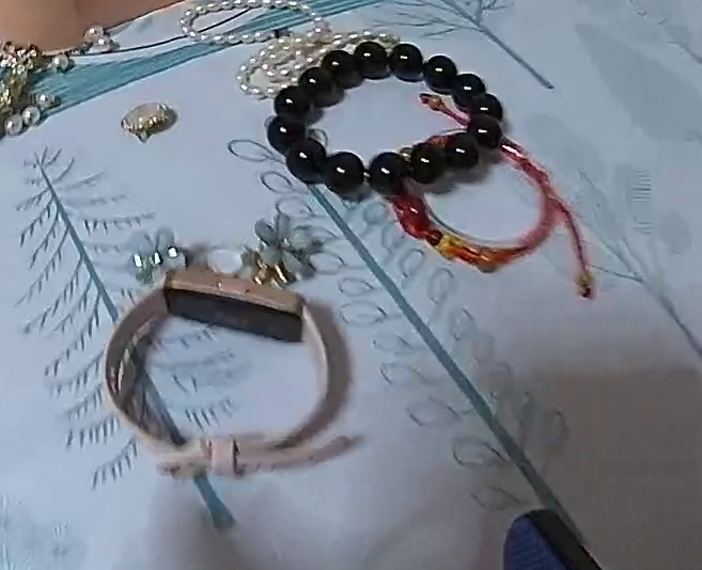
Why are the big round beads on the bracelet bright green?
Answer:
They aren't green; they're black.
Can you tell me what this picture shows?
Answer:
Several pieces of jewelry and a smart band lie on a pale cloth printed with blue-green leafy branches.
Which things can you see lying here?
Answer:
There are a dark beaded bracelet, a red cord bracelet, a light pink watch, strings of pearl-like beads and some small ornaments.
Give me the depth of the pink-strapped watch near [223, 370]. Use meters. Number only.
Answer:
0.200
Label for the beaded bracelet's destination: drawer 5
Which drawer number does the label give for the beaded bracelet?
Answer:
The label says drawer 5.
